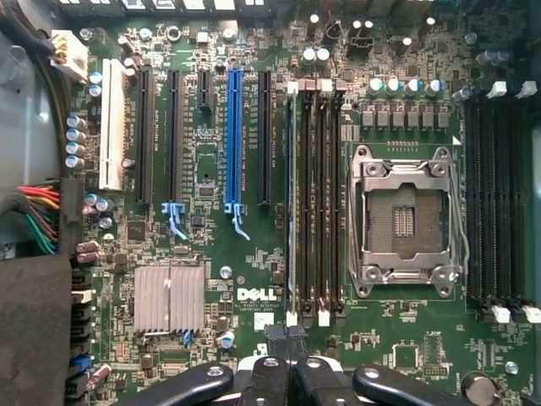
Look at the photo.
In this picture, how far from the camera is the spot at pixel 336,342? Answer in inches.

Its depth is about 8.9 in.

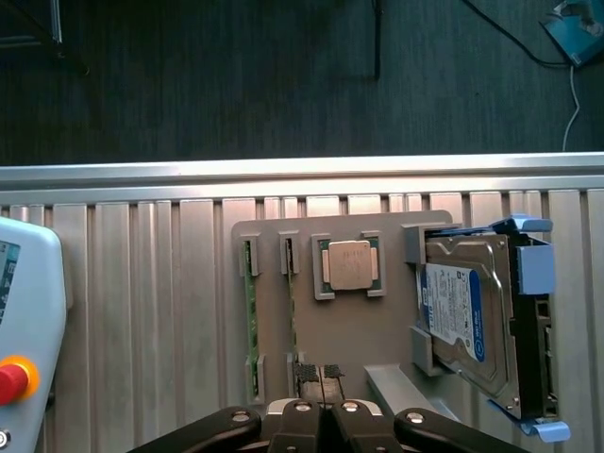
In this picture, how far from the camera is the spot at pixel 410,349? Answer in inches.

Its depth is about 13.6 in.

